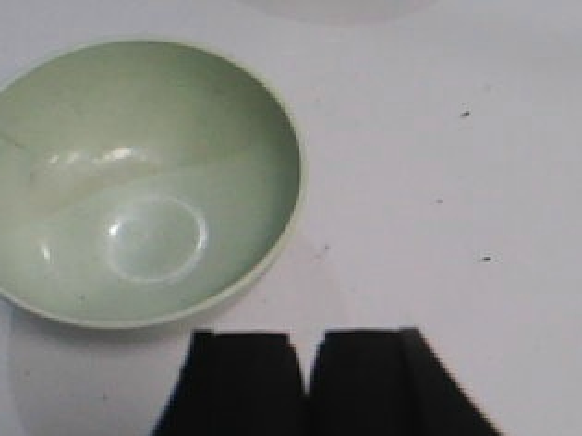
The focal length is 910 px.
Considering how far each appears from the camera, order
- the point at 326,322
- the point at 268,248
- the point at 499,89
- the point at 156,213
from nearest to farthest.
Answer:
the point at 268,248 → the point at 326,322 → the point at 156,213 → the point at 499,89

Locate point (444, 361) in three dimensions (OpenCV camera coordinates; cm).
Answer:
(6.2, 5.8, 37.5)

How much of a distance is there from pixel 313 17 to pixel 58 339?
213mm

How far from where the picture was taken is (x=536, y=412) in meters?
0.36

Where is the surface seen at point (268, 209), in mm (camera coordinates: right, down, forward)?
(-9, -4, 388)

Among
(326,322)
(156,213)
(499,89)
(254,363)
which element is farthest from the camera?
(499,89)

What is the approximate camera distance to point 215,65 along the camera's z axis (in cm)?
38.9

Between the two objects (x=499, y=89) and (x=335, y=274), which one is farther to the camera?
(x=499, y=89)

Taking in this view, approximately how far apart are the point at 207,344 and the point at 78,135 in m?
0.32

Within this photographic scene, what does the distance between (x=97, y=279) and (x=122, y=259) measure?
14mm

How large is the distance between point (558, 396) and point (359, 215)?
0.11 m

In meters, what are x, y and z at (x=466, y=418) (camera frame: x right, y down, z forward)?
(0.018, 0.021, 0.096)

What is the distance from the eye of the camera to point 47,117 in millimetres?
399

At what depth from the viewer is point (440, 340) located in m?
0.38

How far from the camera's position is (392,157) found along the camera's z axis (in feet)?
1.40

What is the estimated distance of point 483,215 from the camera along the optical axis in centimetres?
41.3

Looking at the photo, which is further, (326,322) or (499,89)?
(499,89)

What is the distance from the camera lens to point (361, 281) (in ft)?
1.29

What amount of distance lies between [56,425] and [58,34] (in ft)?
0.67

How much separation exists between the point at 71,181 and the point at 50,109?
35mm

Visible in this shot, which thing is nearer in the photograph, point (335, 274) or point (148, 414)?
point (148, 414)

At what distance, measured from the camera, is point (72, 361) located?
1.204 ft

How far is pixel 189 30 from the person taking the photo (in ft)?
1.52
